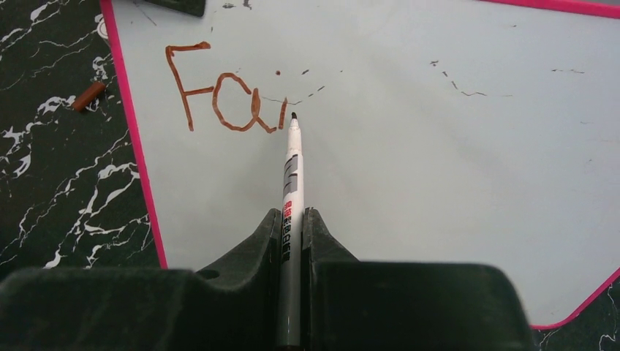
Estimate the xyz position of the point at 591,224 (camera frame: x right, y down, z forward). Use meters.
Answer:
(0.229, 0.037, 0.256)

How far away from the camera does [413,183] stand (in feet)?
0.764

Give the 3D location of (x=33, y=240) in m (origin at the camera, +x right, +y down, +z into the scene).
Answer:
(-0.296, 0.066, 0.336)

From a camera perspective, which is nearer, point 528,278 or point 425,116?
point 425,116

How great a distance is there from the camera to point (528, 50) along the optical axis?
0.181 metres

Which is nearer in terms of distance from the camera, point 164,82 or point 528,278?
point 164,82

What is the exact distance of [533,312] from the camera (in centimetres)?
32.5

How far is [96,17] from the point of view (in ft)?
1.293

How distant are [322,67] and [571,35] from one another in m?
0.141

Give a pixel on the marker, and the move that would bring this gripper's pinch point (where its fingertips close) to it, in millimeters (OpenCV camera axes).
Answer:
(291, 183), offset (-1, -15, 3)

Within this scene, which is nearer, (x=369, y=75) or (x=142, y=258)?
(x=369, y=75)

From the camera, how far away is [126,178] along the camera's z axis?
35.9 cm

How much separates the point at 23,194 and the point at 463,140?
0.440 meters

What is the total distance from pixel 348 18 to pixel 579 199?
0.225 metres

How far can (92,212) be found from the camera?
0.348 metres

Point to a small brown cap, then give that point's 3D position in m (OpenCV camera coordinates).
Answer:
[90, 96], at (-0.257, -0.097, 0.366)

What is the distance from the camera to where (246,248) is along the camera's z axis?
9.3cm

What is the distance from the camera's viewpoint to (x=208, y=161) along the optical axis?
0.226 metres

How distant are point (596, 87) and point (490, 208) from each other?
0.335ft
